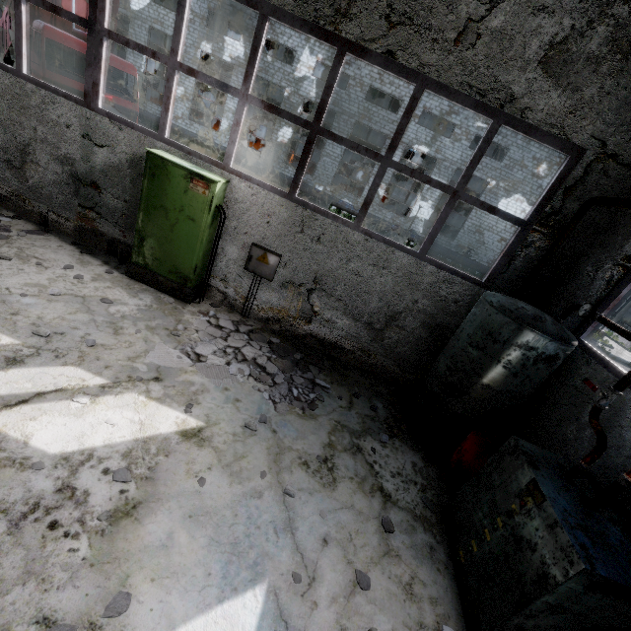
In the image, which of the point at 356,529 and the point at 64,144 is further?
the point at 64,144

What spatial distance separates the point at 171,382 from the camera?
15.0 ft

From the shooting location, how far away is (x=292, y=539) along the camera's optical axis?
133 inches

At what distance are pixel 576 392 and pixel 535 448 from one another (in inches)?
51.3

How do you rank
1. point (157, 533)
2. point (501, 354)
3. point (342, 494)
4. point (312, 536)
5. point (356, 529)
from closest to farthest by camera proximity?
1. point (157, 533)
2. point (312, 536)
3. point (356, 529)
4. point (342, 494)
5. point (501, 354)

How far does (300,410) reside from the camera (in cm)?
508

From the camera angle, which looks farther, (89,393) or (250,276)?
(250,276)

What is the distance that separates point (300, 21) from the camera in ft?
15.6

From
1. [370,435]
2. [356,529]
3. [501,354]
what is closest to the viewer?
[356,529]

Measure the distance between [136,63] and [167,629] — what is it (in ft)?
118

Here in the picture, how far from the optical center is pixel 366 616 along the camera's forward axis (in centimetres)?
306

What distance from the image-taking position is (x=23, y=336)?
13.9ft

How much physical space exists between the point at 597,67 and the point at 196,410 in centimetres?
732

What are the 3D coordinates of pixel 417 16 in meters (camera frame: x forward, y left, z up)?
(4.50, -1.45, 4.26)

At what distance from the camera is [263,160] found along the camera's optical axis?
1086 inches

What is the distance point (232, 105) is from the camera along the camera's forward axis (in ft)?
86.4

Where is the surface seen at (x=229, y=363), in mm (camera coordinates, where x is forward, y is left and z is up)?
(5363, 1467, -813)

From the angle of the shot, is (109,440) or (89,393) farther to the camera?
(89,393)

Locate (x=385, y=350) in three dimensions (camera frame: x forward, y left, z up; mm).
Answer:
(6668, -1469, -740)

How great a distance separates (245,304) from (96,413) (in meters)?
3.48

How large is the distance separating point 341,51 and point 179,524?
258 inches

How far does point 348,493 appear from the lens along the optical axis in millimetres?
4133

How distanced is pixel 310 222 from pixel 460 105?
296 cm
